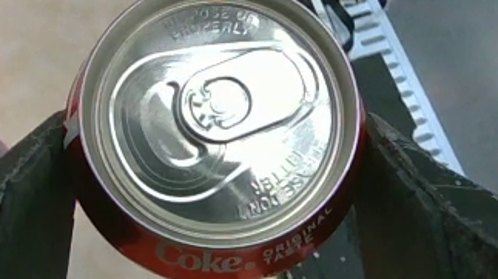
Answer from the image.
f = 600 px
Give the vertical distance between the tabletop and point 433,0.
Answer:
0 inches
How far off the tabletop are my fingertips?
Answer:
9 inches
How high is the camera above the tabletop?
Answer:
15 inches
